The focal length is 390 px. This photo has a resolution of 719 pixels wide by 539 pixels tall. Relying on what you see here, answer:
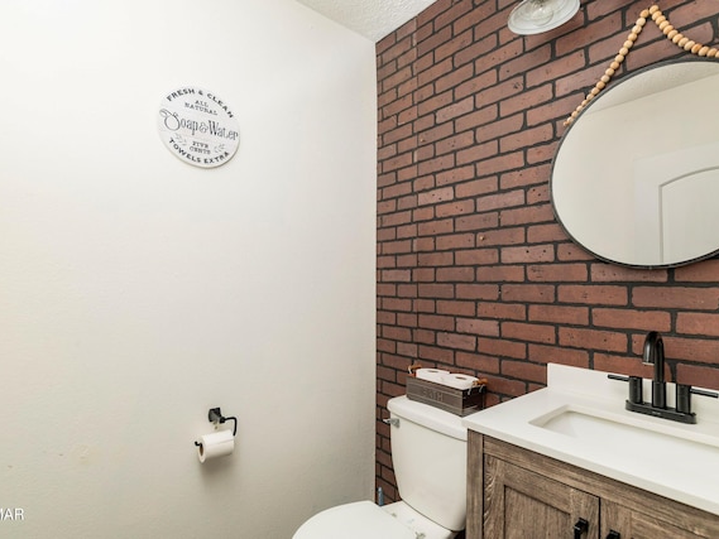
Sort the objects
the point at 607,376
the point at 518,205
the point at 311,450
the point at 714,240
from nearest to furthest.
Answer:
the point at 714,240, the point at 607,376, the point at 518,205, the point at 311,450

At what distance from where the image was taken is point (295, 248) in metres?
1.79

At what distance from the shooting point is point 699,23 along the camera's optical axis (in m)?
1.09

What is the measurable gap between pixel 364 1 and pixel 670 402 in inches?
77.6

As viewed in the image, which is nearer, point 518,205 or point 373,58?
point 518,205

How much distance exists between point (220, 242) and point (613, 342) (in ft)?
4.77

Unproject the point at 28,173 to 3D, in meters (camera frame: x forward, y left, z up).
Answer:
(1.24, 1.02, 0.30)

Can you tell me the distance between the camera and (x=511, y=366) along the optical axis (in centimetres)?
150

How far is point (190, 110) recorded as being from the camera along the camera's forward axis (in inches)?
60.1

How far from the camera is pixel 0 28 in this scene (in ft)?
3.97

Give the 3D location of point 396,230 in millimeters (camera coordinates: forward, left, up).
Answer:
(2024, -192, 202)

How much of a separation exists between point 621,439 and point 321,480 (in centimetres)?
130

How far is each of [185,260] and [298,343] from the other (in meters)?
0.61

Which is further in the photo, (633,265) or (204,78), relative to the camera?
(204,78)

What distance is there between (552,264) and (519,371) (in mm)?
423

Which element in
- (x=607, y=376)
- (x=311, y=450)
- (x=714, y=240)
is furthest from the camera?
(x=311, y=450)

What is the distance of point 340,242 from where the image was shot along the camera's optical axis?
1.96 m

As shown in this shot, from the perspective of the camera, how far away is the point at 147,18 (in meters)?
1.45

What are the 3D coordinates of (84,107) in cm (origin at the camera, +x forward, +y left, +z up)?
(133, 91, 53)

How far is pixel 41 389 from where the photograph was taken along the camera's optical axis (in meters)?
1.25

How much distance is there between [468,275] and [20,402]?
5.24 feet

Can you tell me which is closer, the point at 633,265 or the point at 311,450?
the point at 633,265

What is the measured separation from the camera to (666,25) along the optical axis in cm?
112
